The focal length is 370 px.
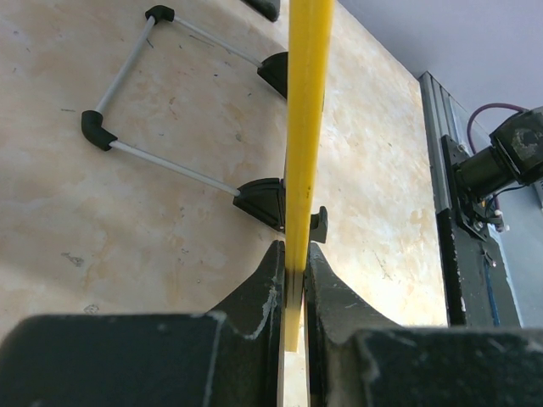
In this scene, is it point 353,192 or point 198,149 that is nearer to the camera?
point 198,149

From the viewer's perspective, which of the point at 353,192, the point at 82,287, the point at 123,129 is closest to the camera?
the point at 82,287

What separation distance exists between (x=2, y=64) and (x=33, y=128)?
0.135 feet

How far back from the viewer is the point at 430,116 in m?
0.621

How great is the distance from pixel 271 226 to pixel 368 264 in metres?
0.106

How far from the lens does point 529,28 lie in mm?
640

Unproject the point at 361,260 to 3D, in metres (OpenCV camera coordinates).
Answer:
(0.078, 0.050, 0.313)

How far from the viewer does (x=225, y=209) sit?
25.0 cm

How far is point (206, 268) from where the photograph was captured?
0.723 ft

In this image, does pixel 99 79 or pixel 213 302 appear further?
pixel 99 79

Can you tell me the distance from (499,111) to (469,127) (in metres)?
0.129

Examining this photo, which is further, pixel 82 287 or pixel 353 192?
pixel 353 192

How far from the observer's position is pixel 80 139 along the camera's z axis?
0.696 feet

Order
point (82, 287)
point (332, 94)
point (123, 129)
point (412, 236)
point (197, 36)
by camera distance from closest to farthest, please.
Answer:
point (82, 287) → point (123, 129) → point (197, 36) → point (412, 236) → point (332, 94)

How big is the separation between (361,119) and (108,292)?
355mm

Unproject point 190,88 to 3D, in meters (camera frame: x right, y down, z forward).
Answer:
(-0.062, -0.089, 0.287)

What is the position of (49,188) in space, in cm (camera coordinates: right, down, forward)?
(-11.1, -0.7, 19.0)

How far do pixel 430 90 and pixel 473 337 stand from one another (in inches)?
29.31

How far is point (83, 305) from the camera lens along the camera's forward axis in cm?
17.4

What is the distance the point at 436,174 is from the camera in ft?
1.698

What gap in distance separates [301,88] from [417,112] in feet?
1.914

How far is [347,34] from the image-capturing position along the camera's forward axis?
0.562 meters

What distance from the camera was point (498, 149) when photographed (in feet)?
1.540
